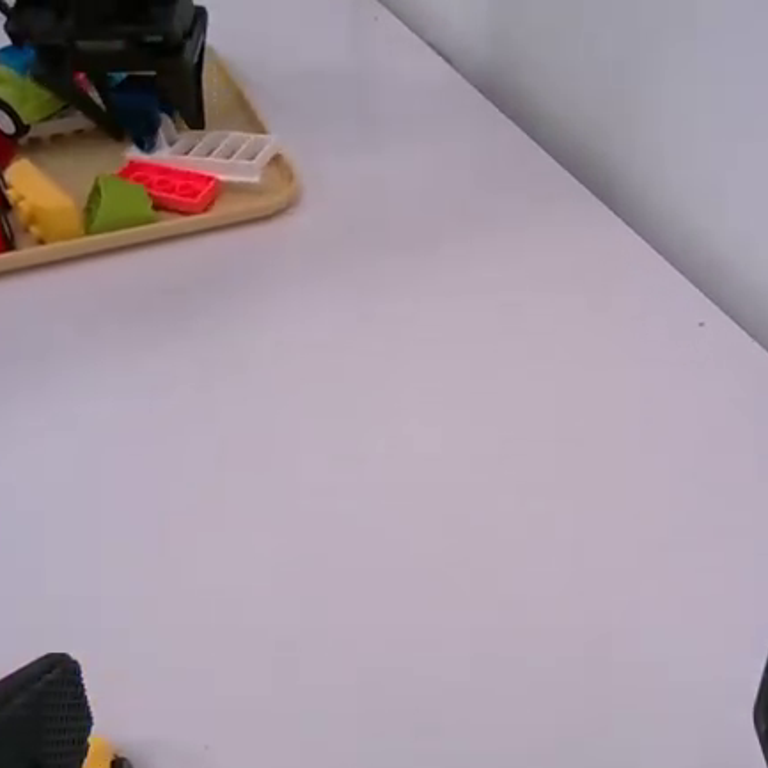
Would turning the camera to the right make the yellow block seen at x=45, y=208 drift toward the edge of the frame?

yes

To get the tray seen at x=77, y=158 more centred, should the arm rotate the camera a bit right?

no

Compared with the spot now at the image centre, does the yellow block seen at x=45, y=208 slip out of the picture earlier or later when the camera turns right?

earlier

